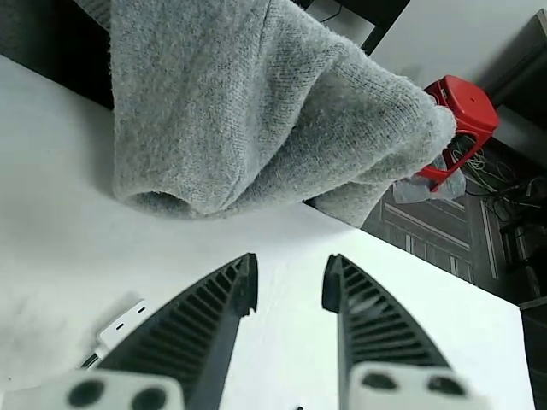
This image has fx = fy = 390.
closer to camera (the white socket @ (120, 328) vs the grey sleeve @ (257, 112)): grey sleeve
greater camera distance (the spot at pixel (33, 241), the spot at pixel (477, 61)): spot at pixel (477, 61)
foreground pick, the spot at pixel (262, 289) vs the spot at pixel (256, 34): spot at pixel (256, 34)
